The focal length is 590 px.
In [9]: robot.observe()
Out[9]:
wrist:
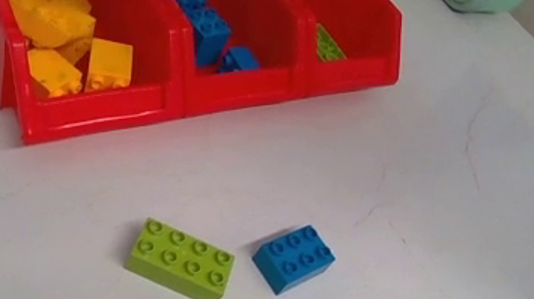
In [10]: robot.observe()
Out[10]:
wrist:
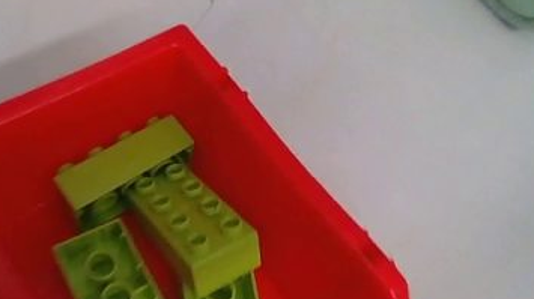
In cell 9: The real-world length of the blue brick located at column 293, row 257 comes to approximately 0.051 meters.
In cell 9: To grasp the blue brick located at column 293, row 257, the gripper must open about 0.035 meters.
